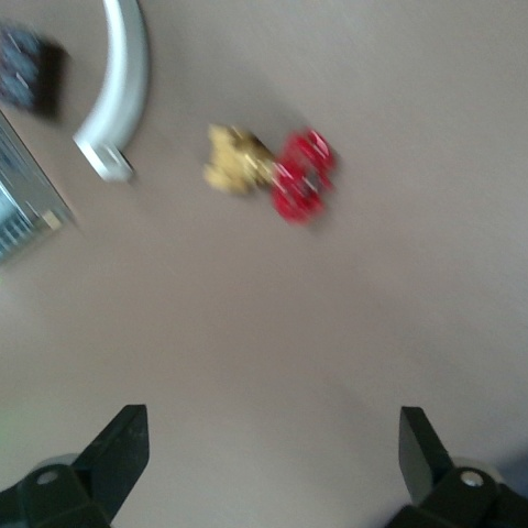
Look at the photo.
<question>What is the lateral distance, with direction, from the gripper tips to the white curved clamp?
A) right 11 cm
B) left 11 cm</question>
<answer>B)</answer>
<question>How far is the white curved clamp displaced vertically from the end effector's aim, in the end effector frame?
A) down 14 cm
B) up 14 cm</question>
<answer>B)</answer>
<question>Suppose you drive the end effector forward by 20 cm. Would you still come up short of the white curved clamp?
A) Yes
B) No</question>
<answer>B)</answer>
